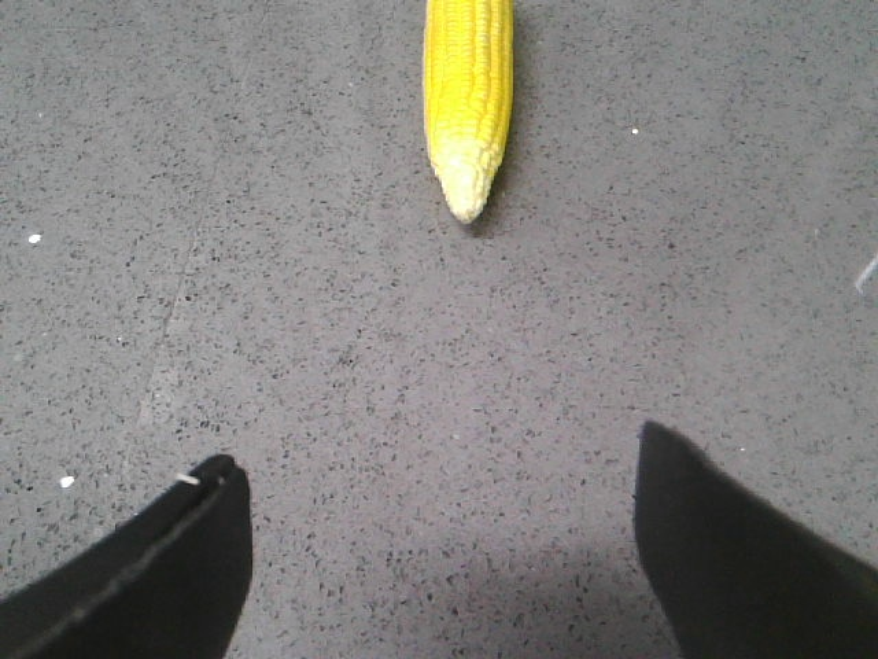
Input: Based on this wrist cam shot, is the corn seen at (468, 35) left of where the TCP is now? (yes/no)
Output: No
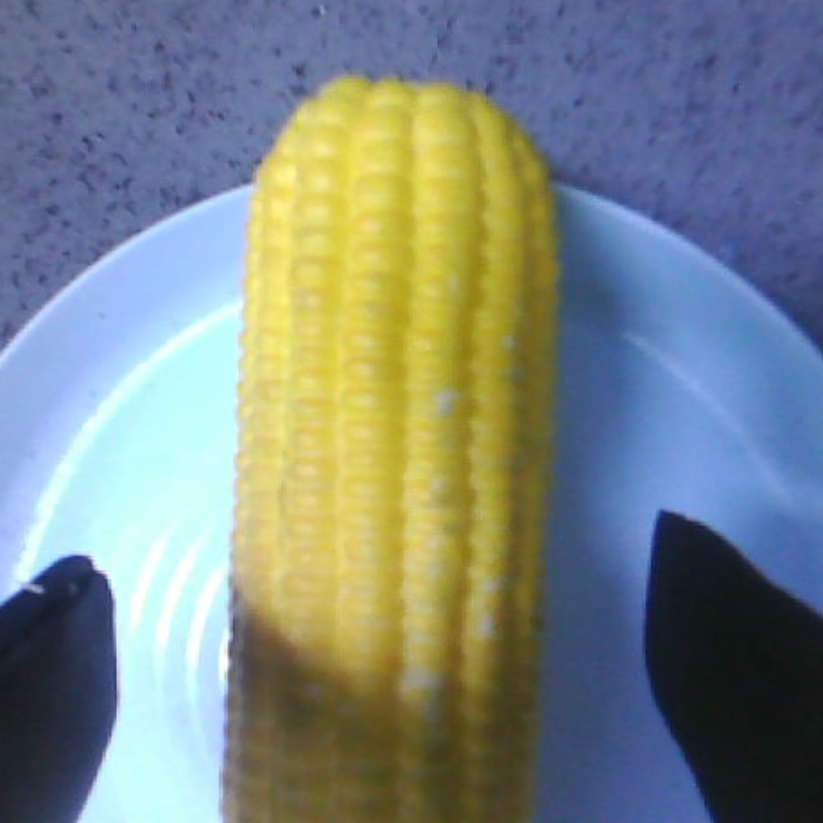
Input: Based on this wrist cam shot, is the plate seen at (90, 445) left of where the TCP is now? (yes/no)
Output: Yes
